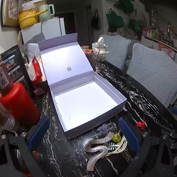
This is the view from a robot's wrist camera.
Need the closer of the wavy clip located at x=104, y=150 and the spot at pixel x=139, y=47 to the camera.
The wavy clip located at x=104, y=150

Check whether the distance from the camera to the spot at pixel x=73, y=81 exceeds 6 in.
Yes

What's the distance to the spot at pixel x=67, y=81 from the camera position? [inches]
Roughly 13.1 in

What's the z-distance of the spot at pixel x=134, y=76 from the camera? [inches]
Roughly 20.7 in

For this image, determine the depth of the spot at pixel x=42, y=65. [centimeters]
Roughly 32.9 cm

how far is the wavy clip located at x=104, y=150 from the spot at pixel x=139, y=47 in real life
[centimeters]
Roughly 61.8 cm

